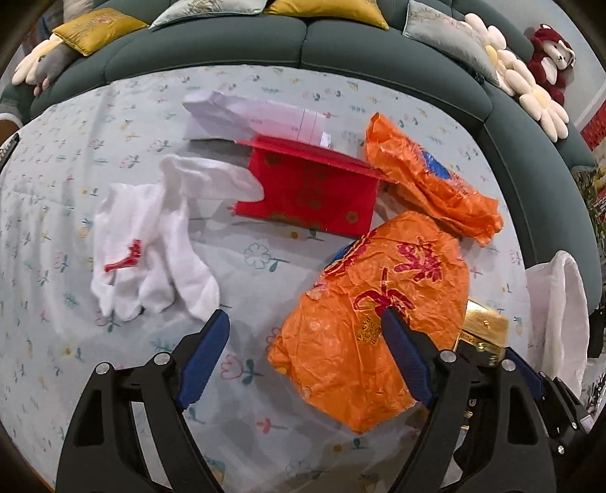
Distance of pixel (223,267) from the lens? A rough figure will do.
Pixel (223,267) sits about 0.13m away.
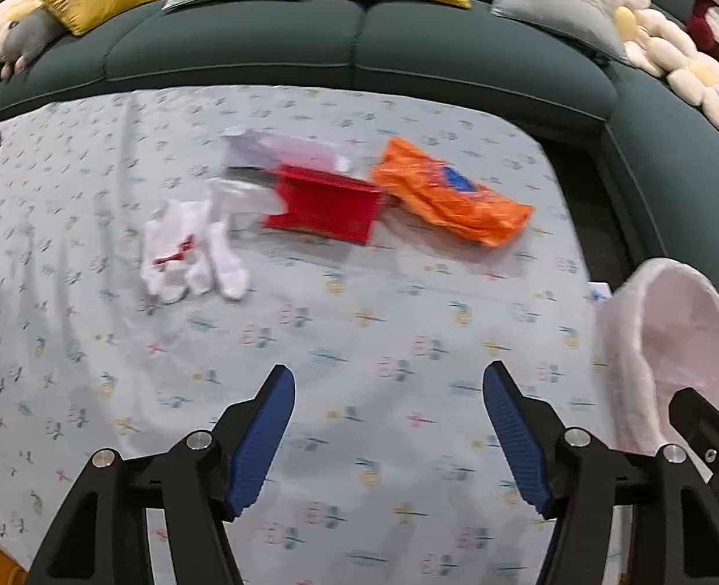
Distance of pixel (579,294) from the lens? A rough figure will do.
Pixel (579,294) sits about 0.28m away.
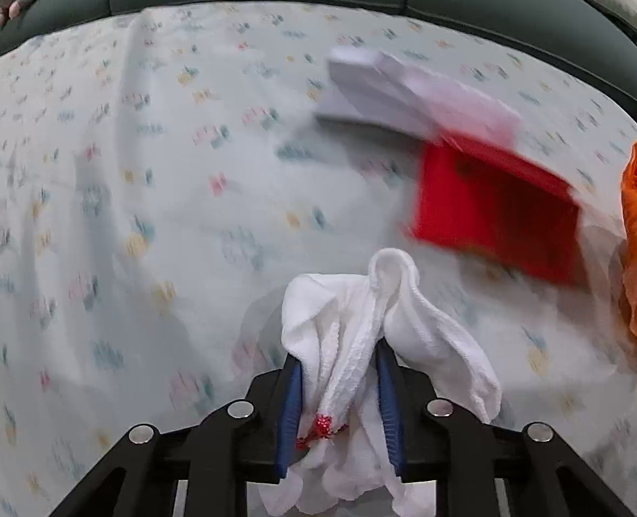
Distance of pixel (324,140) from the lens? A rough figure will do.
Pixel (324,140) sits about 0.18m away.
